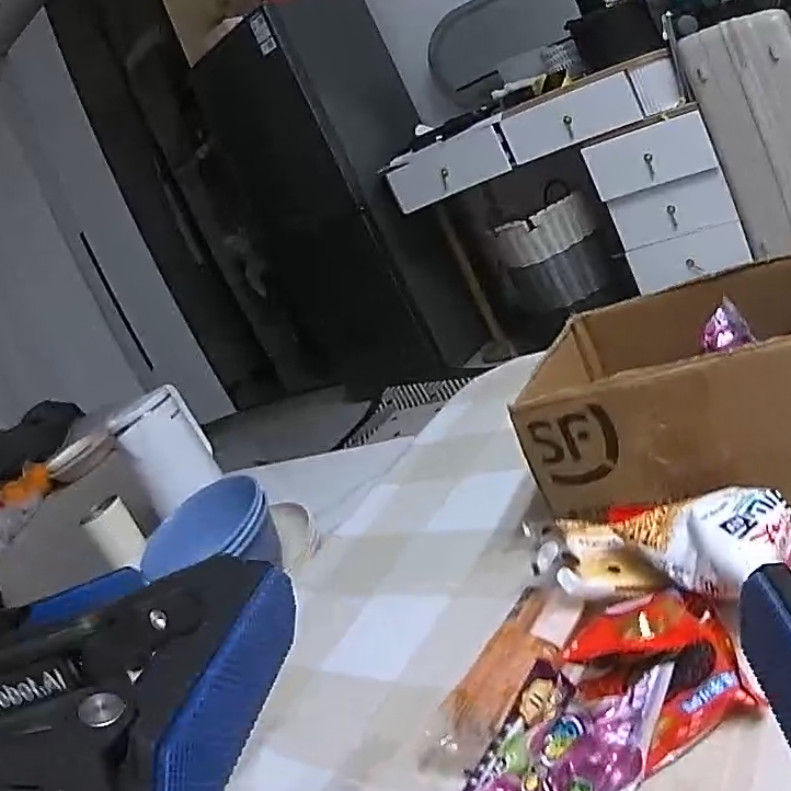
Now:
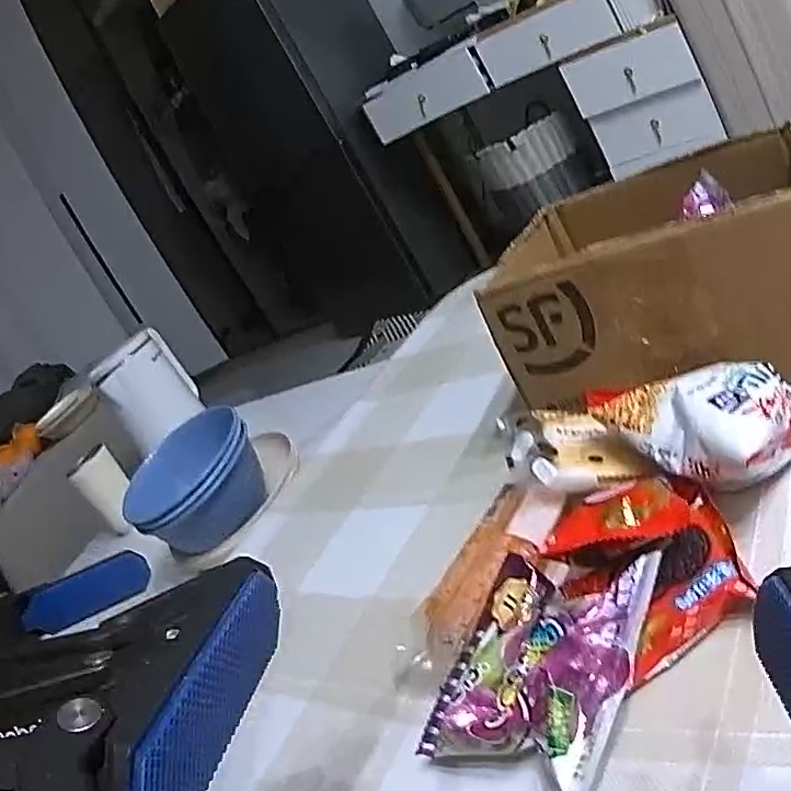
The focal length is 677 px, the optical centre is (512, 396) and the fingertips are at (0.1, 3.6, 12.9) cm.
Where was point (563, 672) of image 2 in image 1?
[583, 765]
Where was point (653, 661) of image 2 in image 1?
[660, 755]
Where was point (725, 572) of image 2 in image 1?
[728, 681]
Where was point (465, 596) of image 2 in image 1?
[491, 690]
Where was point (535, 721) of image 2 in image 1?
out of view
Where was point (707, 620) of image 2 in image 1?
[709, 722]
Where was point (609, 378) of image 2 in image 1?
[629, 494]
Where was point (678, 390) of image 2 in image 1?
[693, 513]
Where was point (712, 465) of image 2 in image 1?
[721, 584]
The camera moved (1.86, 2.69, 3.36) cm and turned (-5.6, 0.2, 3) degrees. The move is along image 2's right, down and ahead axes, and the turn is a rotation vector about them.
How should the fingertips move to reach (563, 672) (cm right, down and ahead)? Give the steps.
Match in image 1: (583, 765)
Lens distortion: too large to triangulate
Estimated depth ≈ 25.1 cm
Right of the camera ≈ 2.0 cm
Down from the camera ≈ 10.9 cm
From the fingertips = (right, down, depth) − fingertips = (2.0, 10.9, 25.1) − (0.1, 3.6, 12.9) = (1.9, 7.3, 12.2) cm
Between the fingers? no
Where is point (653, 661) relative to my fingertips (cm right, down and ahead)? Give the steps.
Match in image 1: (660, 755)
Lens distortion: too large to triangulate
Estimated depth ≈ 27.1 cm
Right of the camera ≈ 6.1 cm
Down from the camera ≈ 11.4 cm
From the fingertips = (right, down, depth) − fingertips = (6.1, 11.4, 27.1) − (0.1, 3.6, 12.9) = (6.0, 7.8, 14.2) cm
Between the fingers? no
